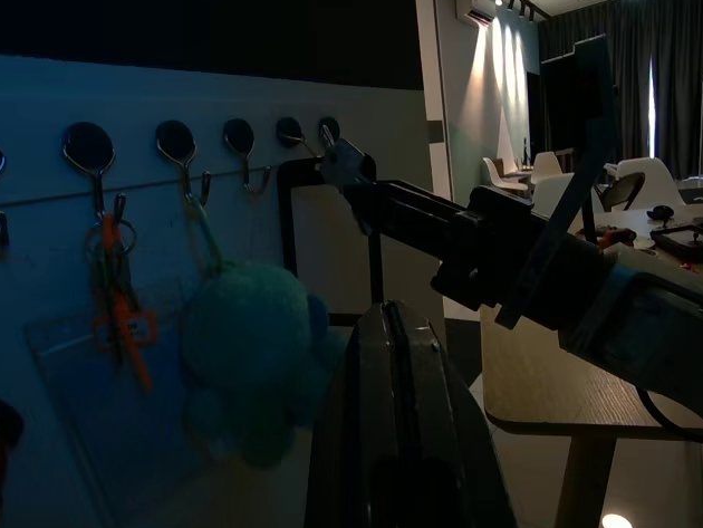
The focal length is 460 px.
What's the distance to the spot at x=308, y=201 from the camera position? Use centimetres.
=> approx. 30.0cm
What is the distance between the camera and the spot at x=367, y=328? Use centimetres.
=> approx. 9.5cm
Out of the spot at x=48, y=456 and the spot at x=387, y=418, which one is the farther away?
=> the spot at x=48, y=456
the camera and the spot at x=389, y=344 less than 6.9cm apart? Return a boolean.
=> false
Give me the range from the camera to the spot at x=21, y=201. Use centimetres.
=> approx. 17.4cm
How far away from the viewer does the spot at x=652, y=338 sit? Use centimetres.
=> approx. 18.8cm
